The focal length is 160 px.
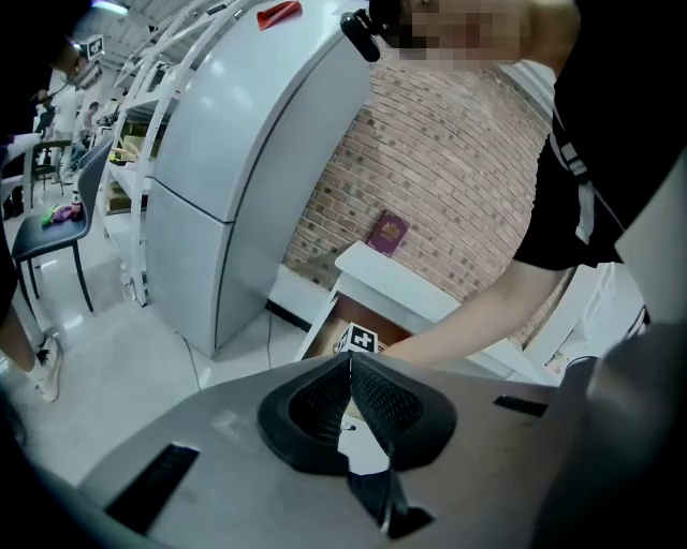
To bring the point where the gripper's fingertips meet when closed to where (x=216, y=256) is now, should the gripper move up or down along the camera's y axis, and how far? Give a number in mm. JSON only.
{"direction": "up", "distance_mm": 104}

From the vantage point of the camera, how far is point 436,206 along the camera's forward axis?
2.646 ft

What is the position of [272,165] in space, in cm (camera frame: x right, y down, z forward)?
(-22.5, -32.9, 41.3)

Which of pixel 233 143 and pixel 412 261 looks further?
pixel 412 261

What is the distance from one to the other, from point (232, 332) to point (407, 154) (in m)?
1.342

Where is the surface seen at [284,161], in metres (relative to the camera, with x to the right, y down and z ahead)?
(-0.203, -0.374, 0.455)

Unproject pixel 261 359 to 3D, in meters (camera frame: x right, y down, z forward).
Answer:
(-0.452, 0.458, 0.750)

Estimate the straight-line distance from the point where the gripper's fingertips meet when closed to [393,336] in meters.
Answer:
0.465

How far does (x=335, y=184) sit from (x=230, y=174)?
627mm

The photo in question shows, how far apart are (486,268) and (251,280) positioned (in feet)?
4.462

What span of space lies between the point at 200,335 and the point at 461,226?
56.67 inches

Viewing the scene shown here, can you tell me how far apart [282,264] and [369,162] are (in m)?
0.812

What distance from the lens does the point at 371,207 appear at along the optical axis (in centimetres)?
85.9

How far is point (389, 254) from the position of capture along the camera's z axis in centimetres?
87.7

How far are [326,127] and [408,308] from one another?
73.5 cm

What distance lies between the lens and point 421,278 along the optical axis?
35.60 inches

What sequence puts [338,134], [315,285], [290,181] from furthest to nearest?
[315,285] → [338,134] → [290,181]

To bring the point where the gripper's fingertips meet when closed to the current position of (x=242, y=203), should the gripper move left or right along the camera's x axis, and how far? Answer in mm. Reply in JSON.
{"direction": "left", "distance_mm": 303}

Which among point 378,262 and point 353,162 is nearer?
point 378,262

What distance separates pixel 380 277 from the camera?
0.462 m

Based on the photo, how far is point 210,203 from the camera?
345 millimetres

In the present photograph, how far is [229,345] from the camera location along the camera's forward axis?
70.2cm

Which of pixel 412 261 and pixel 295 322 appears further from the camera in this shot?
pixel 295 322

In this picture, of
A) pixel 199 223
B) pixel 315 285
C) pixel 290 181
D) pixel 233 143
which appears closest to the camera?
pixel 233 143

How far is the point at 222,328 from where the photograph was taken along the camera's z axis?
61.4 centimetres

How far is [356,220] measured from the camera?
890mm

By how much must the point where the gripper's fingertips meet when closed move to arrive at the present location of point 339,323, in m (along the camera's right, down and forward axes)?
(-0.031, 0.115, 0.430)
